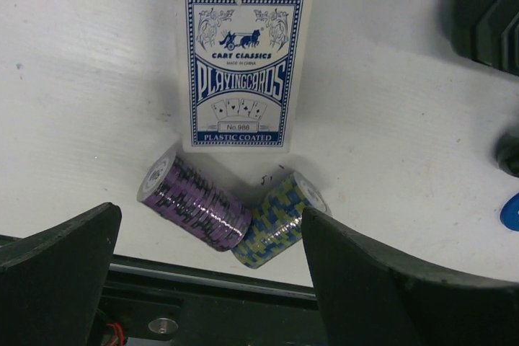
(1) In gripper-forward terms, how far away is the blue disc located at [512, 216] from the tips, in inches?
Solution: 2.1in along the approach axis.
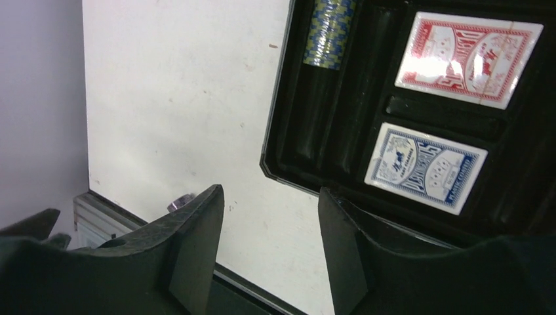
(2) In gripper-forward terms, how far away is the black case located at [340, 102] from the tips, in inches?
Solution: 6.0in along the approach axis.
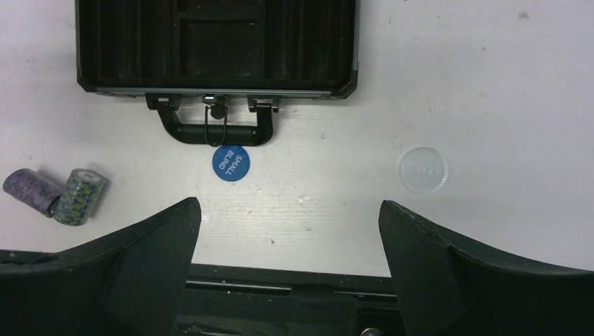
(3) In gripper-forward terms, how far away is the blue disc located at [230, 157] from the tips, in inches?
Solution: 7.0in along the approach axis.
